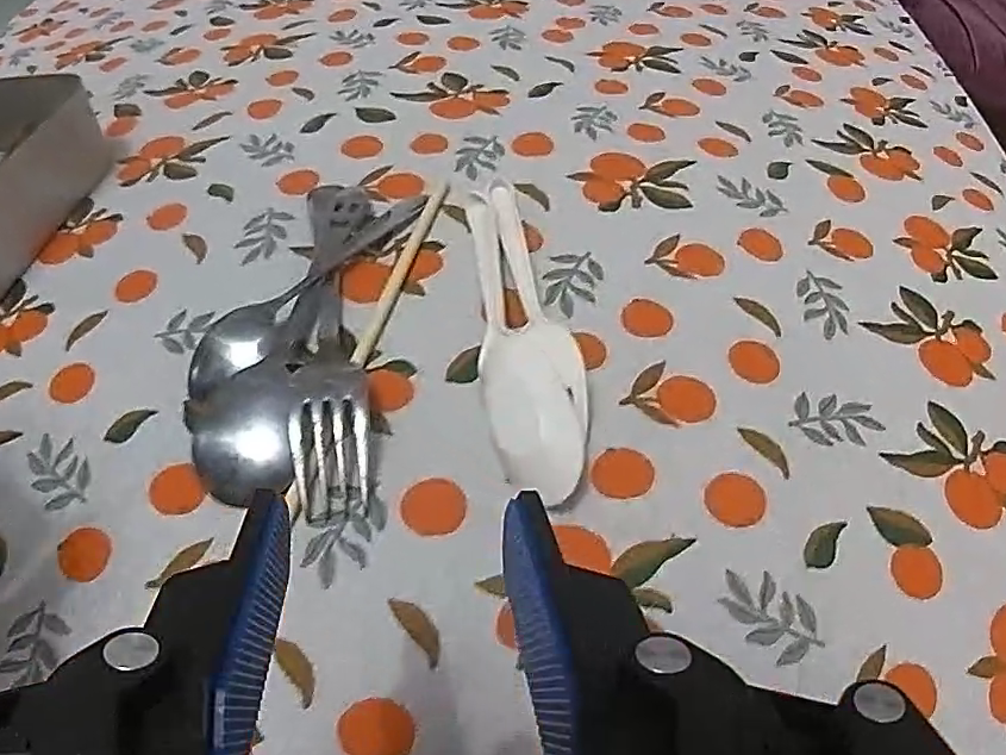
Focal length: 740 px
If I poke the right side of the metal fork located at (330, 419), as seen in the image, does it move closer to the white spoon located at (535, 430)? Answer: no
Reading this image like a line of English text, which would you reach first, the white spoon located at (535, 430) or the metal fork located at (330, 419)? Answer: the metal fork
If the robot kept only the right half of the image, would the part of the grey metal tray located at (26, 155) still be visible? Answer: no
